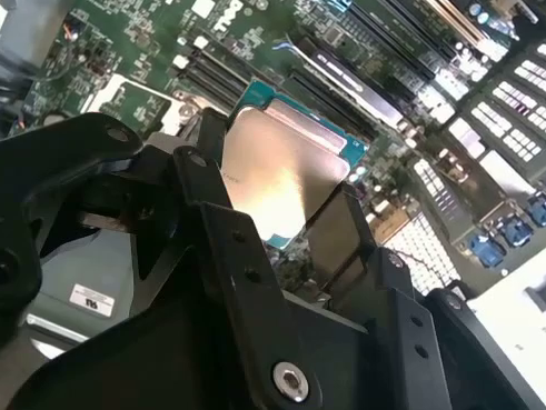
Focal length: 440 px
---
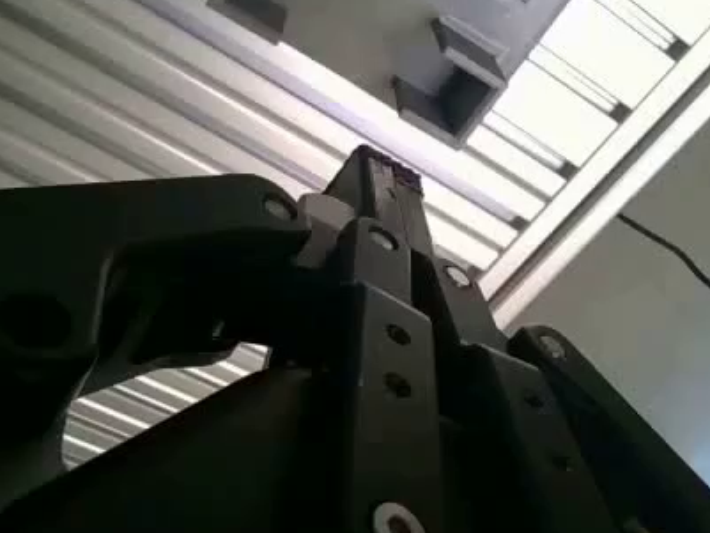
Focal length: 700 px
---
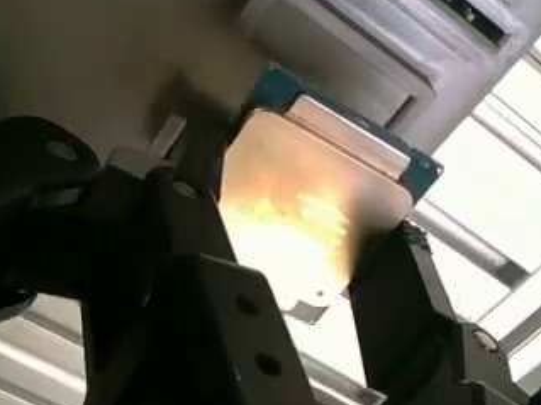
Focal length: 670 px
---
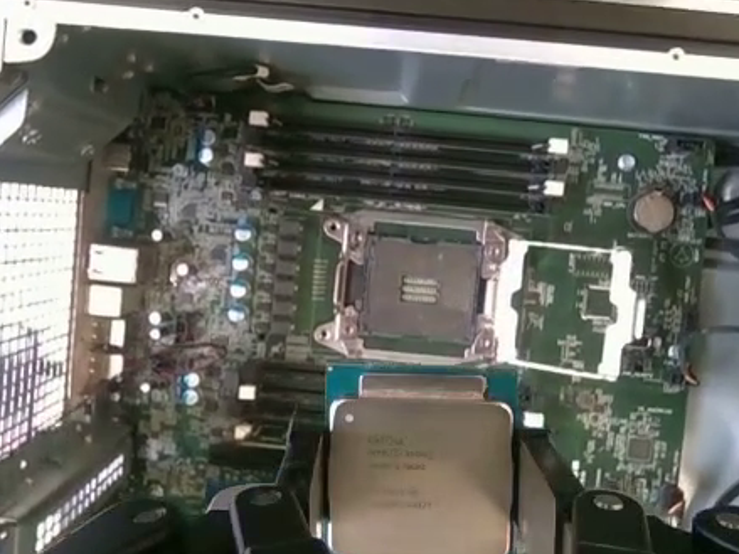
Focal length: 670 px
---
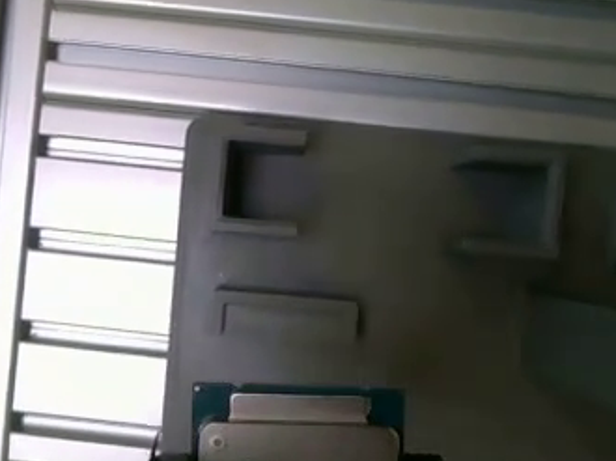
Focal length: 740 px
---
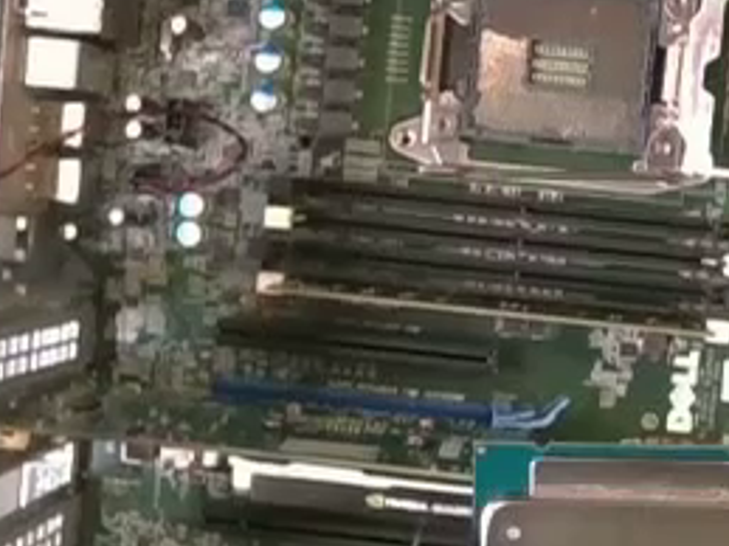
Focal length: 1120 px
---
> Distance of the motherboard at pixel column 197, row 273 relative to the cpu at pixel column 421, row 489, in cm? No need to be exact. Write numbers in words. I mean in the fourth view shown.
Twenty-two centimetres
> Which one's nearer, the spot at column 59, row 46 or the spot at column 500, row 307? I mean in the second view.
The spot at column 59, row 46
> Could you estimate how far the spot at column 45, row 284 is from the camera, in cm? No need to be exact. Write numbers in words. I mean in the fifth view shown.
Thirty centimetres
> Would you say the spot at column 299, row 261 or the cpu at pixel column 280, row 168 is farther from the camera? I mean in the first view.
The spot at column 299, row 261
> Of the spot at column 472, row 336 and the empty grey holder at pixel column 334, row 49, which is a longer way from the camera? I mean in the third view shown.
The empty grey holder at pixel column 334, row 49
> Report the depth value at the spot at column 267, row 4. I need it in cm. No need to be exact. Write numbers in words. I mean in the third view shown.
Eighteen centimetres
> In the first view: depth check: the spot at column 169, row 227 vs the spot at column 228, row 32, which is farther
The spot at column 228, row 32
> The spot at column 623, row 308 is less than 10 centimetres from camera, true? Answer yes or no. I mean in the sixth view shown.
No
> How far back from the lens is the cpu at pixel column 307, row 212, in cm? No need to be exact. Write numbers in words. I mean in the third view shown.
Fourteen centimetres
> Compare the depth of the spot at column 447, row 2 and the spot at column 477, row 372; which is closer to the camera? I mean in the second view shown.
The spot at column 477, row 372
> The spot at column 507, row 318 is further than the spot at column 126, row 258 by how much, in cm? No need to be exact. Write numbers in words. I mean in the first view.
Nineteen centimetres
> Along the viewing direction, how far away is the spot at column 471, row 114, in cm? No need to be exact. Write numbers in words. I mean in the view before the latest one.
Thirty-one centimetres
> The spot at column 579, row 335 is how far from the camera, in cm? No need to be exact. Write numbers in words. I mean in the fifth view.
Twenty-five centimetres
